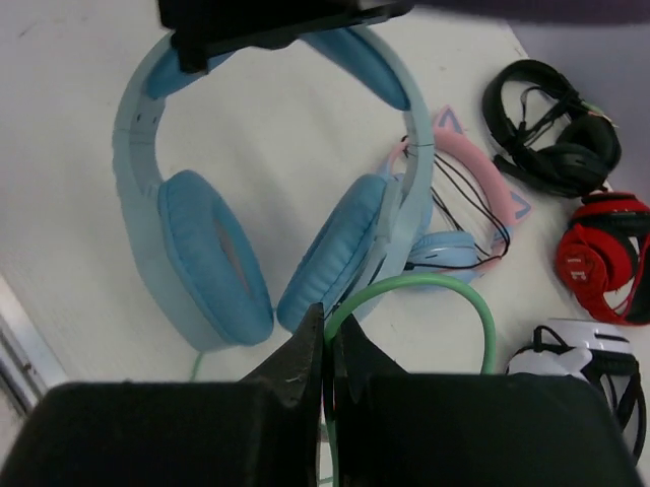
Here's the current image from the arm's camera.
Q: Find any headphones and give the pixel.
A: (208, 254)
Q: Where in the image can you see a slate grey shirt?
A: no slate grey shirt visible
